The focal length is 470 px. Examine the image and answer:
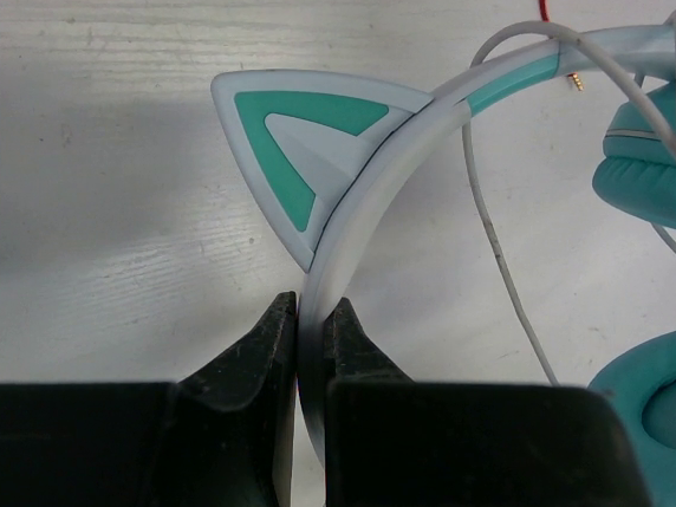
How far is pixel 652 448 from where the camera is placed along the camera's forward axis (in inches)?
5.72

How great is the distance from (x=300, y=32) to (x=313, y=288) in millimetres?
146

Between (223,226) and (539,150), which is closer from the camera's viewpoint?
(223,226)

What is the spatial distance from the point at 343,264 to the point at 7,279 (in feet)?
0.48

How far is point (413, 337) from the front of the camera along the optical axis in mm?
309

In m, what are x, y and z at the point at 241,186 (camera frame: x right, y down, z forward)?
(-0.046, -0.032, 0.220)

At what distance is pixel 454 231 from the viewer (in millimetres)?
300

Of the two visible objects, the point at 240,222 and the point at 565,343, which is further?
the point at 565,343

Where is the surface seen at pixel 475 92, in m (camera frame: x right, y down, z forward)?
(0.032, -0.038, 0.109)

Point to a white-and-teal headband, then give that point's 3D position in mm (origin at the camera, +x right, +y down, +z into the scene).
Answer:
(377, 190), at (10, -15, 114)

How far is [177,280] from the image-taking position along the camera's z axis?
218 millimetres

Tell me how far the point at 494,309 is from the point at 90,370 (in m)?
0.27

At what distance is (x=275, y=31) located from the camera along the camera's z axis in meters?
0.21

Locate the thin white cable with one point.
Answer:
(499, 261)

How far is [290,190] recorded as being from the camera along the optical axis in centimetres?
11.7

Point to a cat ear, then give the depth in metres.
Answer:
(300, 143), 0.114 metres

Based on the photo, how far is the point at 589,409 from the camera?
3.3cm

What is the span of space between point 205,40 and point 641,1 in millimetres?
317

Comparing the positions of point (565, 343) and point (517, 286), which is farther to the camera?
point (565, 343)

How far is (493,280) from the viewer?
0.34 m
